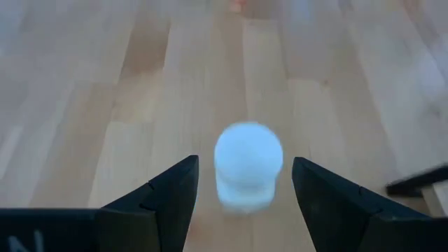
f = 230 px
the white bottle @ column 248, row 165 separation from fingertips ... 0.5 in
